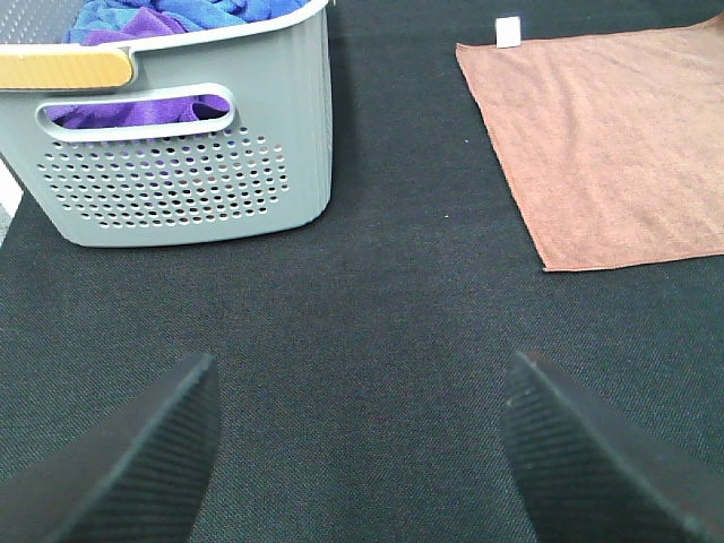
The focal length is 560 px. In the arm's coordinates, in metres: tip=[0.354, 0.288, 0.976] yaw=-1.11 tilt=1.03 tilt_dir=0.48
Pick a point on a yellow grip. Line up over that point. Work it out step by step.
Yellow grip: at (62, 70)
Going straight down, the gripper lands: below the image
Gap right in the image ≈ -0.170 m
Gap up in the image ≈ 0.231 m
Image right, in the arm's axes = (cos(yaw), sin(yaw)) = (cos(-1.11), sin(-1.11)) = (0.445, -0.896)
Image up, in the arm's axes = (-sin(yaw), cos(yaw)) = (0.896, 0.445)
Move = gap right × image right + gap up × image up = -0.170 × (0.445, -0.896) + 0.231 × (0.896, 0.445) = (0.131, 0.255) m
New position = tip + move = (0.354, 0.288) + (0.131, 0.255) = (0.485, 0.543) m
Distance to move = √(0.131² + 0.255²) = 0.287 m
Already lined up (within 0.02 m)? 0.287 ≥ 0.02, so no
